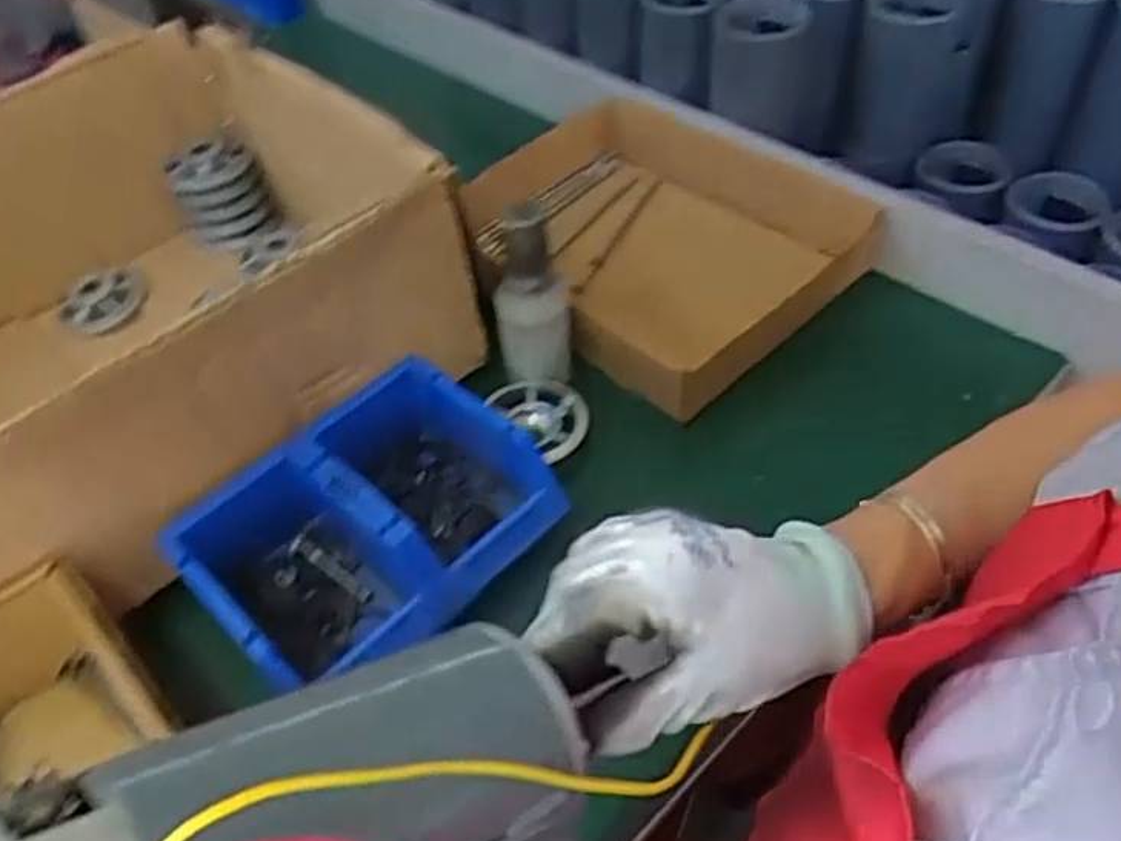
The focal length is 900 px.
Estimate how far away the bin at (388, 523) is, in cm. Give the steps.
Endpoints: (228, 638), (526, 433)
Physical span ≈ 23.6 cm
Span in the image = √((526 − 228)² + (638 − 433)²) = 362 px
Distance from the camera = focal length × physical span / span in the image = 900 × 23.6 / 362 = 58.7 cm
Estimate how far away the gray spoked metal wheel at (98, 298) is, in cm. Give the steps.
Endpoints: (60, 303), (146, 303)
Physical span ≈ 7.4 cm
Span in the image = 146 − 60 = 86 px
Distance from the camera = focal length × physical span / span in the image = 900 × 7.4 / 86 = 77.4 cm
